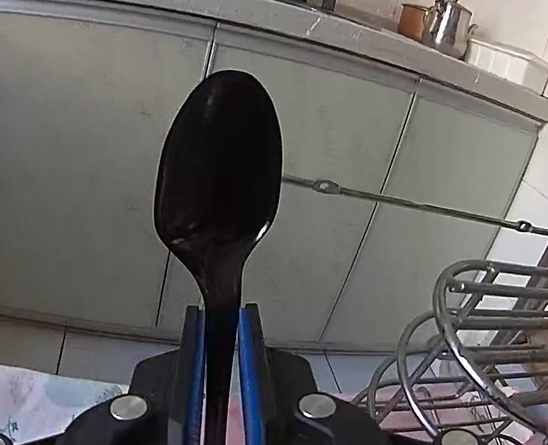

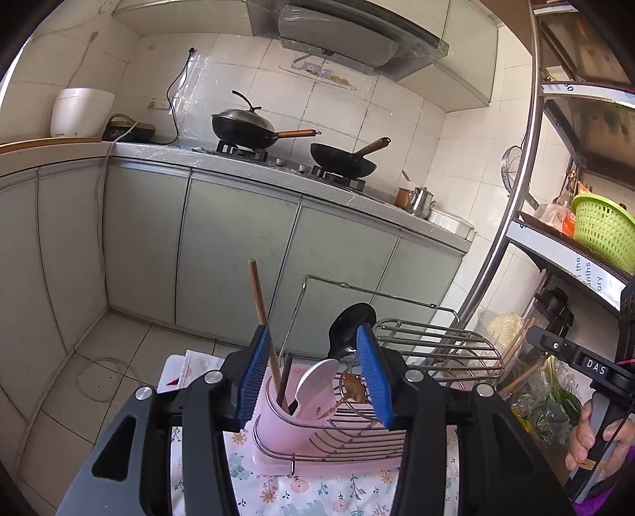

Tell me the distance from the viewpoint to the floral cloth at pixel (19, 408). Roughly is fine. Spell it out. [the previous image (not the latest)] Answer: twenty-six centimetres
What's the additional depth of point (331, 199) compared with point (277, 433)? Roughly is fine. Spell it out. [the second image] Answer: sixty-two centimetres
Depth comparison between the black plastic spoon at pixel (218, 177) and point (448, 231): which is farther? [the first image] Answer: point (448, 231)
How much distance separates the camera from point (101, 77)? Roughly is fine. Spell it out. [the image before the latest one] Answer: seventy centimetres
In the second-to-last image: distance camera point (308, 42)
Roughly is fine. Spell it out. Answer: seventy-five centimetres
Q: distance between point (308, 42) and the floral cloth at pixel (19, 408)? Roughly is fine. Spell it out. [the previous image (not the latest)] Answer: sixty-nine centimetres
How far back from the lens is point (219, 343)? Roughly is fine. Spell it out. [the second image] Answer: one hundred three centimetres
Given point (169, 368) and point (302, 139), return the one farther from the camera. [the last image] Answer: point (302, 139)
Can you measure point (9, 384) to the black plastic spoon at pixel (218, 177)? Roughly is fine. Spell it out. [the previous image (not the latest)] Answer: twenty-five centimetres
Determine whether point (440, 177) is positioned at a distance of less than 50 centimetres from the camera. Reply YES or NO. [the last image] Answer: NO
